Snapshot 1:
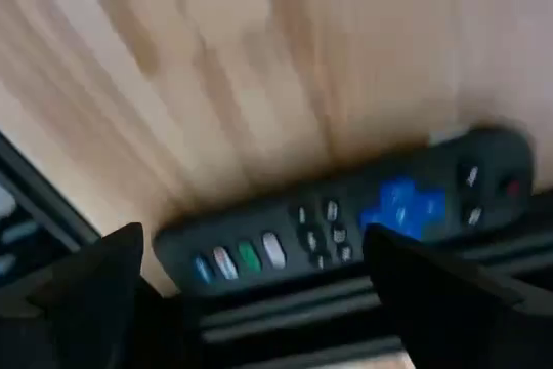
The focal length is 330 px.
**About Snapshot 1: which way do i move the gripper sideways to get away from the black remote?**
left

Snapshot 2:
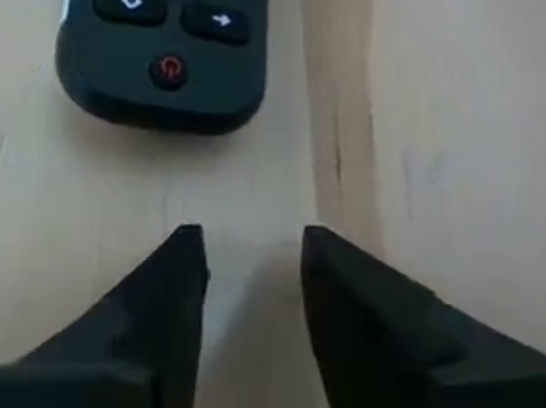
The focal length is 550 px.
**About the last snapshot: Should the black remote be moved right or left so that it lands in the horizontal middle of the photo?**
right

